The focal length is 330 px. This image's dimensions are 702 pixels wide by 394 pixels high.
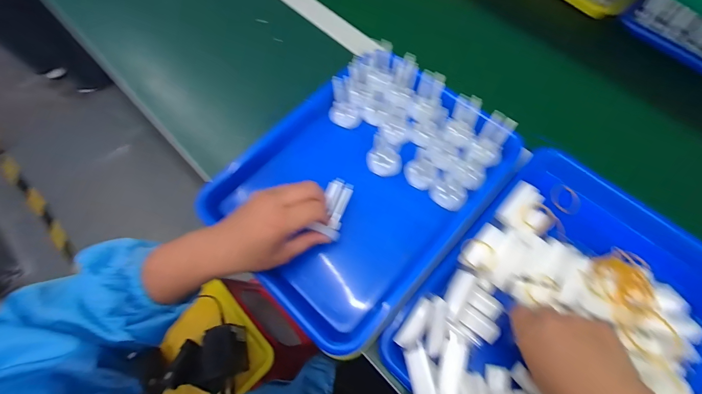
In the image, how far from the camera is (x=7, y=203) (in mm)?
1138

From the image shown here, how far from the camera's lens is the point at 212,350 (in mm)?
542

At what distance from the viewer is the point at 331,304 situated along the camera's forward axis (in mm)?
360

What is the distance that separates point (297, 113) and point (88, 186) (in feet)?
4.21

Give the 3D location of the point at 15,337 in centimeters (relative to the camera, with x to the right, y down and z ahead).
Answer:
(-27.6, 11.6, 26.9)

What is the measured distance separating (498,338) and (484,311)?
29mm

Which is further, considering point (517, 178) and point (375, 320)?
point (517, 178)

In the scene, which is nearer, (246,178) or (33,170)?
(246,178)

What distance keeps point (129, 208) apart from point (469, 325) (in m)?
1.43

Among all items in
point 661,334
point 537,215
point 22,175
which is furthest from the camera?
point 22,175

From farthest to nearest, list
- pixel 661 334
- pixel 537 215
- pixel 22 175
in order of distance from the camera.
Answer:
pixel 22 175 > pixel 537 215 > pixel 661 334

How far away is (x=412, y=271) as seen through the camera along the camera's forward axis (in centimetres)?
35.1

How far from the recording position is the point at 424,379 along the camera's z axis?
31.2cm

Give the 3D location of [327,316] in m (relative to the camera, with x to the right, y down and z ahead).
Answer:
(-0.025, 0.126, 0.346)

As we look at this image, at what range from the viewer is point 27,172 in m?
1.17

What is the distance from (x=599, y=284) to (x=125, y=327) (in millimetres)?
442

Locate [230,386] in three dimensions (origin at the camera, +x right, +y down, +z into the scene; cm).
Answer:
(-20.6, 32.5, 56.1)

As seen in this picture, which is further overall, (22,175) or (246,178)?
(22,175)

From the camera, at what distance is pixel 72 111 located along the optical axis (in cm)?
128.1

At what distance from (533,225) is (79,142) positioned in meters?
1.59

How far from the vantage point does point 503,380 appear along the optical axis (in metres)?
0.33

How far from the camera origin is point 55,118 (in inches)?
49.06

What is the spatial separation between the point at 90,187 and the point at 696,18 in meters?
1.72
